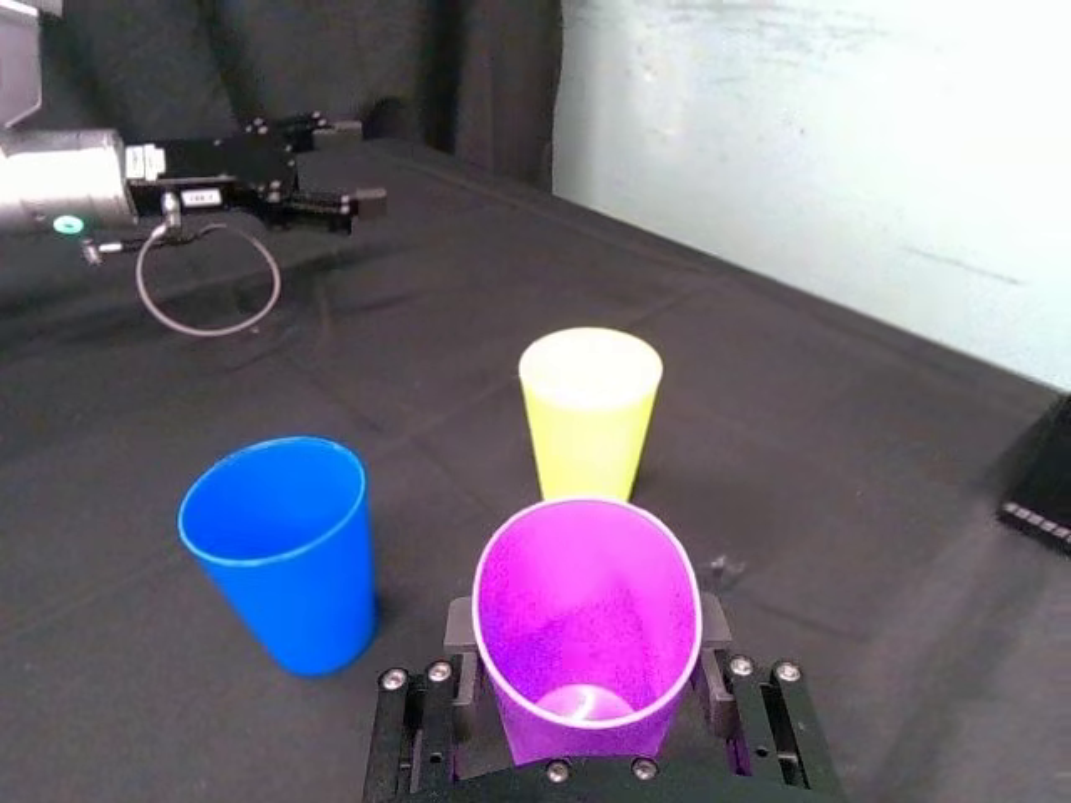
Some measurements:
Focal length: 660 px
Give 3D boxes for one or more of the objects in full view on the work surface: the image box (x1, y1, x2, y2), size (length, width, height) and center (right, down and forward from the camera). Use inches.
- blue cup: [177, 437, 377, 676]; [2.5, 2.4, 3.2]; [-3.6, 2.6, 10.2] in

